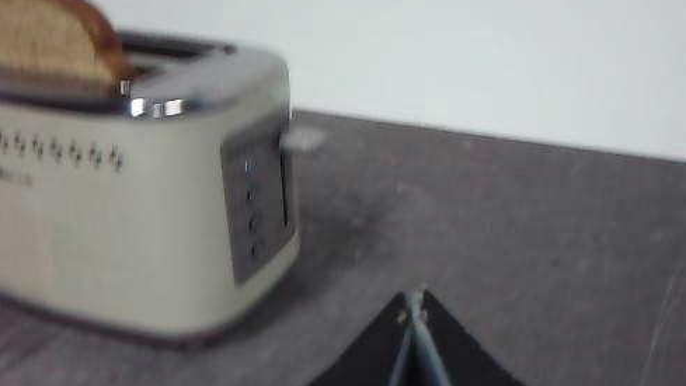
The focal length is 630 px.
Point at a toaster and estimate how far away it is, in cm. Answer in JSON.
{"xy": [129, 205], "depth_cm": 37.1}
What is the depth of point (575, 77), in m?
0.753
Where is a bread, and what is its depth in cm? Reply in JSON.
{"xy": [32, 27], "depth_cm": 37.4}
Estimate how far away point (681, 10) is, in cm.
69.0
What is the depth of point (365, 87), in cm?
84.2
